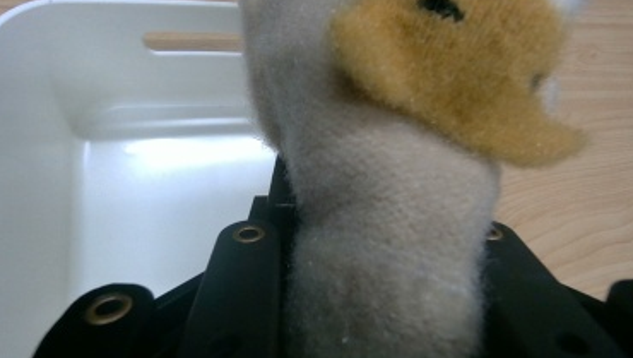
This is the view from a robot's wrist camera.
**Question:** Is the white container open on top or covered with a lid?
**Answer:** open on top

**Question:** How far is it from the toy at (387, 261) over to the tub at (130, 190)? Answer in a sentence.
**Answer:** I get 9.3in.

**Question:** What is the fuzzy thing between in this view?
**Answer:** the black gripper fingers

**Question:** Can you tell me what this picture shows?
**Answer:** A black gripper holds a fuzzy grey and golden-tan plush item, with a white plastic tub beside it on a light wooden surface.

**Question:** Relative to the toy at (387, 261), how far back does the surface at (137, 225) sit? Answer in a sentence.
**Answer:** The gap is 7.3in.

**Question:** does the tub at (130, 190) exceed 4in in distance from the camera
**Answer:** Yes.

